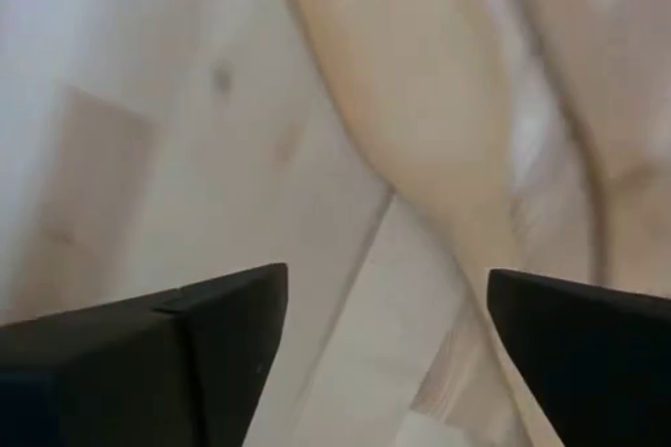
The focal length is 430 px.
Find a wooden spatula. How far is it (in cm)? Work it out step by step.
Pixel: (420, 128)
Endpoints: (362, 152), (510, 94)
Span in the image = √((510 - 362)² + (152 - 94)²) = 159 px
Real span ≈ 5.9 cm
Depth = focal length × real span / span in the image = 430 × 5.9 / 159 = 16.0 cm
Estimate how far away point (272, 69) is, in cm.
16.1
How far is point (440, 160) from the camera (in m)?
0.166
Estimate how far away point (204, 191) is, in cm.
17.0
